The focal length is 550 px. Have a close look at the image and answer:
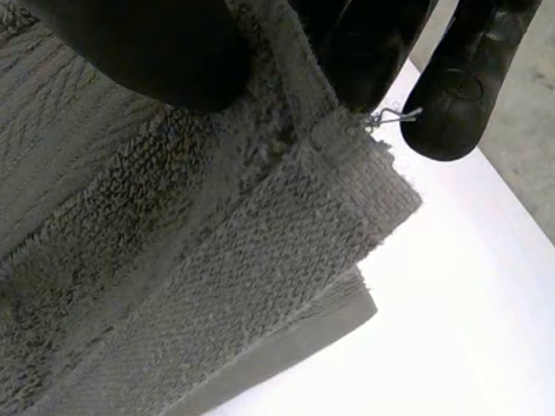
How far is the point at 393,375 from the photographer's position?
13.33 inches

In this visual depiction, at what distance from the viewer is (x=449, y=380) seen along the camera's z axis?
1.247 ft

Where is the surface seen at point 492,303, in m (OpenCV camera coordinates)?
(0.188, 0.083, 0.484)

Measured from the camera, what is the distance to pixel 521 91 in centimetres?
63.8

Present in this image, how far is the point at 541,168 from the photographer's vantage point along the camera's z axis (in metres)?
0.661

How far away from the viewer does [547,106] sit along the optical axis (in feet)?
2.069

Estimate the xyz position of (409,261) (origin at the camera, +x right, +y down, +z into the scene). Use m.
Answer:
(0.101, 0.040, 0.421)

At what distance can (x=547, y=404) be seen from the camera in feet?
1.536

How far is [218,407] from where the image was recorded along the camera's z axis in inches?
9.73

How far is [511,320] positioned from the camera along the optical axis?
1.634ft

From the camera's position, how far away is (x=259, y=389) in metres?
0.267

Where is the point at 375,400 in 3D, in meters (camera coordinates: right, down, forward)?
(0.055, 0.108, 0.318)
